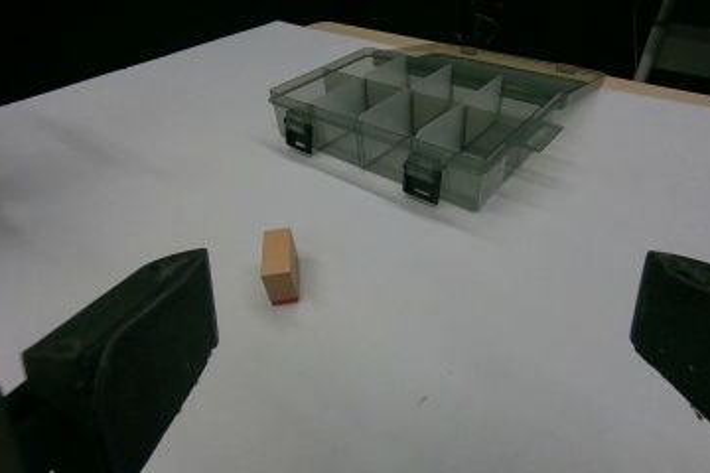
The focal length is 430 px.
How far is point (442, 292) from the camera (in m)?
0.235
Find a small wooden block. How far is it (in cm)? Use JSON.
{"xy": [281, 280], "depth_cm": 21.9}
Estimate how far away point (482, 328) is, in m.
0.216
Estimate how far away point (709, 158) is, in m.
0.326
